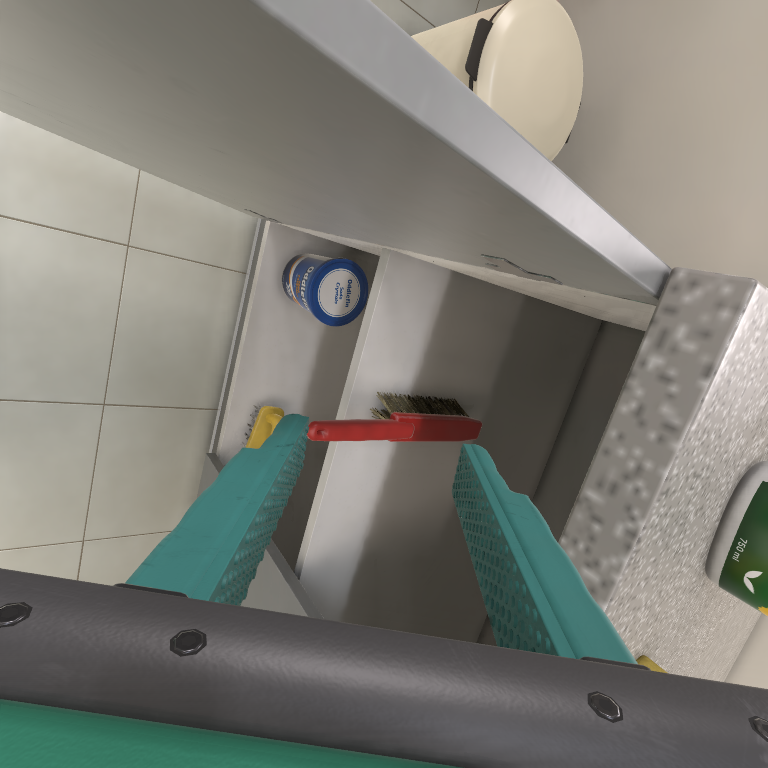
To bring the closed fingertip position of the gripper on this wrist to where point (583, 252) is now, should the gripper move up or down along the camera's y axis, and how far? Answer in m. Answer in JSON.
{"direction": "up", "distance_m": 0.092}

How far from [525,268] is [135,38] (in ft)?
0.800

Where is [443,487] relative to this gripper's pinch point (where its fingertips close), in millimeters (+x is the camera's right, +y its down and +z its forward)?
(96, 135, 546)

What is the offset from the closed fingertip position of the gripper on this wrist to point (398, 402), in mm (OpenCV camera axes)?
(20, -7, 400)

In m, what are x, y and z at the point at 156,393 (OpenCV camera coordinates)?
(-0.454, 0.019, 0.936)

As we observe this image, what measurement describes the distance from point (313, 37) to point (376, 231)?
0.295 meters

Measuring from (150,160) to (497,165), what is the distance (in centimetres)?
47.3

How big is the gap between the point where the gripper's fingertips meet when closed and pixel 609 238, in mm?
143

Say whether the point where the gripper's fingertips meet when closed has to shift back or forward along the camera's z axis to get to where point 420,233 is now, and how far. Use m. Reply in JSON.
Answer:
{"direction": "forward", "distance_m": 0.126}

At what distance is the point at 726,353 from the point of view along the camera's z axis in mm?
229

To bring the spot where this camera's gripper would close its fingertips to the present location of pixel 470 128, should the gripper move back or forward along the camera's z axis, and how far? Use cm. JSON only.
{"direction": "back", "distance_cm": 5.6}

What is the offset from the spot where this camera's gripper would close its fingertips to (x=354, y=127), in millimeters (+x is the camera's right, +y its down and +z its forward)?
(-9, -120, -43)

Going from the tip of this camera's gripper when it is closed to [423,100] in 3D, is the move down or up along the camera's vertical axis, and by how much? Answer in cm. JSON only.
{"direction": "up", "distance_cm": 11.4}

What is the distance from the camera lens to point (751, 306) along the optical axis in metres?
0.226

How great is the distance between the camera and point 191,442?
101.4cm

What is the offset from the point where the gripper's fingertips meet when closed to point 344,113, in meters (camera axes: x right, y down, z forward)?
(-0.012, -0.120, -0.053)

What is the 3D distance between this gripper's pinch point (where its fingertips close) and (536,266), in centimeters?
16.9

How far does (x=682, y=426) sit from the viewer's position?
0.238 metres

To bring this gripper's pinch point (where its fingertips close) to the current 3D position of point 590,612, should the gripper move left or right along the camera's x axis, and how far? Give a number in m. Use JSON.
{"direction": "right", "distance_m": 0.046}

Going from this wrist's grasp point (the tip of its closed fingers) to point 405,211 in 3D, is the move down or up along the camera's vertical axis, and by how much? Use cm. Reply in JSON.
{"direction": "up", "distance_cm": 13.2}
